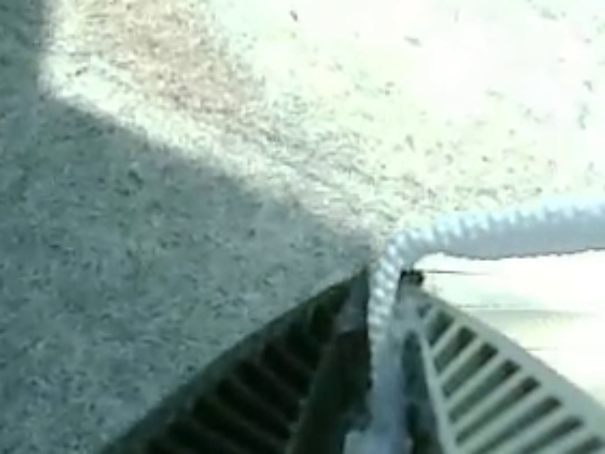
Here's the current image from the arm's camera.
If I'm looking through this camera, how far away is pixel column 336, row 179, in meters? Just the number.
0.292
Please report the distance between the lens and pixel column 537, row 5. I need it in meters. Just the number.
0.303
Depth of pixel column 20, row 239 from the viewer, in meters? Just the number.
0.293
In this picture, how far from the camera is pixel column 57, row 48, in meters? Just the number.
0.307
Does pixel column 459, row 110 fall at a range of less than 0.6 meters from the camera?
Yes.
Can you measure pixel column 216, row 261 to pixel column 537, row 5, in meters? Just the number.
0.129
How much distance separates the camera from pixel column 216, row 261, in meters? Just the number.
0.288
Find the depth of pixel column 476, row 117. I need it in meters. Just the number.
0.295
